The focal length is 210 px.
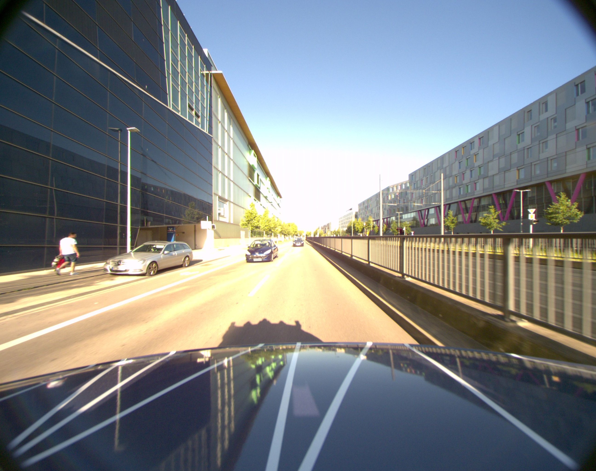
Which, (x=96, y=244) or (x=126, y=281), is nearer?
(x=126, y=281)

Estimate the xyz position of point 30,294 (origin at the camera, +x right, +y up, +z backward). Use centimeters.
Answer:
(-857, -179, -667)

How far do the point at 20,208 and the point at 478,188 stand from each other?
76.1 m

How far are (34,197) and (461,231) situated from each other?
256 ft

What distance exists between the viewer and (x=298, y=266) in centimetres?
1175

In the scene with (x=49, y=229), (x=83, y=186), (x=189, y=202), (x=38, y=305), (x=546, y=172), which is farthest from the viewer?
(x=546, y=172)

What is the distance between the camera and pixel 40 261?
9310 millimetres

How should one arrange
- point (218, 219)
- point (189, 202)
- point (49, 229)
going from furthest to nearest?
point (218, 219) > point (189, 202) > point (49, 229)

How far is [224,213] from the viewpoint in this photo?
32042mm

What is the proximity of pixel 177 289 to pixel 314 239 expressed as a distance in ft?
107

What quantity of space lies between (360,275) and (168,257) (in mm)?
9125

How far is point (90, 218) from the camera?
1157cm

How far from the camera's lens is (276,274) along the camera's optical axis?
9516 millimetres

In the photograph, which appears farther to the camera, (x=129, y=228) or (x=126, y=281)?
(x=129, y=228)

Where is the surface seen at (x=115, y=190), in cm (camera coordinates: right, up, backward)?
(-1149, 291, -1305)

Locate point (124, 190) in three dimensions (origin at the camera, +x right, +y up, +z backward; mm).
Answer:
(-11470, 3083, -13726)

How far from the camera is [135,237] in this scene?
47.6 feet

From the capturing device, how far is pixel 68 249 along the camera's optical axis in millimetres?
8432

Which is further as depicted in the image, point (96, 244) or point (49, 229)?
point (96, 244)

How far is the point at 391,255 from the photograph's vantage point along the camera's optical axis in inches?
217

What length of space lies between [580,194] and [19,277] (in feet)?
218

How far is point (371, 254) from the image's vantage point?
710 cm

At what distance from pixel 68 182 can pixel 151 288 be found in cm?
829
